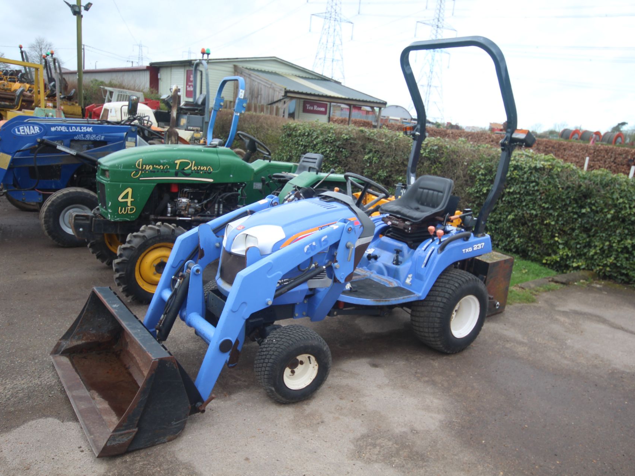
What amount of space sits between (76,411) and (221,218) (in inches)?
64.6

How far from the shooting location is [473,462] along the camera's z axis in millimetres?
2992

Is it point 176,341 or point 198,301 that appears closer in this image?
point 198,301

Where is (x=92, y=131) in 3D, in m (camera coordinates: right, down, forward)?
(-3.10, -1.47, 7.23)

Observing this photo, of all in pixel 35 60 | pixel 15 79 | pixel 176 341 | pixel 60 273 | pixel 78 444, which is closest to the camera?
pixel 78 444

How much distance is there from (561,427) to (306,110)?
22.6 m

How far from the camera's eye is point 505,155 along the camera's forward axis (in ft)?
14.0

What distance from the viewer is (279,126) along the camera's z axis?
1344 cm

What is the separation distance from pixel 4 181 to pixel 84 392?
5.18 meters

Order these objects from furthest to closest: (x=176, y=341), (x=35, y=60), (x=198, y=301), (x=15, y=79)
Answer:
(x=35, y=60), (x=15, y=79), (x=176, y=341), (x=198, y=301)

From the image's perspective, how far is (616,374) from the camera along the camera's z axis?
4.31 meters

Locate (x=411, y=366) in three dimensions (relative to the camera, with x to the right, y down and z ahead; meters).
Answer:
(0.75, 1.02, 4.15)

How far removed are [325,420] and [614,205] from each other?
510 cm

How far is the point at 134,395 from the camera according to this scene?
10.5ft

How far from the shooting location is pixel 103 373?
11.2 ft

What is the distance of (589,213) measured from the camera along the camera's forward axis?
6.68 m

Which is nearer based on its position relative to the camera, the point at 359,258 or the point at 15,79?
the point at 359,258

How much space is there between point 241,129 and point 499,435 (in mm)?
12537

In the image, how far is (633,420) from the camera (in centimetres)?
361

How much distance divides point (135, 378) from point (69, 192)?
4.14 m

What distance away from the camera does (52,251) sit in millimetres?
6637

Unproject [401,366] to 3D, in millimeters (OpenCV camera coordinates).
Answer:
(667, 1022, 4128)

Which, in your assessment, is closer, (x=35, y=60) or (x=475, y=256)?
(x=475, y=256)
